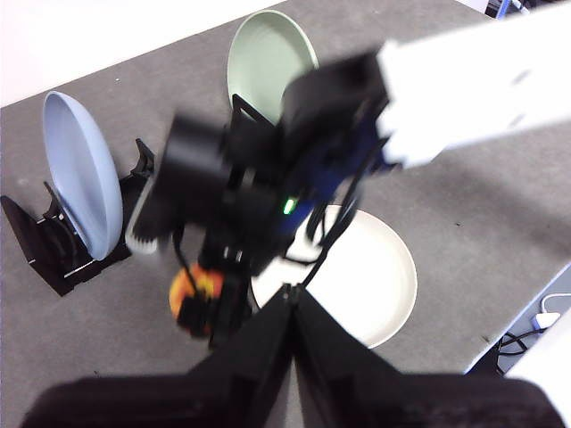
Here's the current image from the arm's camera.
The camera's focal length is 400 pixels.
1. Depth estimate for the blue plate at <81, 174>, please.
approximately 52.4 cm
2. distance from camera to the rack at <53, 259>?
approximately 49.6 cm
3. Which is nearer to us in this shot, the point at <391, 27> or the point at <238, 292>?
the point at <238, 292>
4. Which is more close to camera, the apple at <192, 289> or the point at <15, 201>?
the apple at <192, 289>
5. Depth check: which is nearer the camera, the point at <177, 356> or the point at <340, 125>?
the point at <340, 125>
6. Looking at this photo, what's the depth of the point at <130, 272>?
approximately 52.0 cm
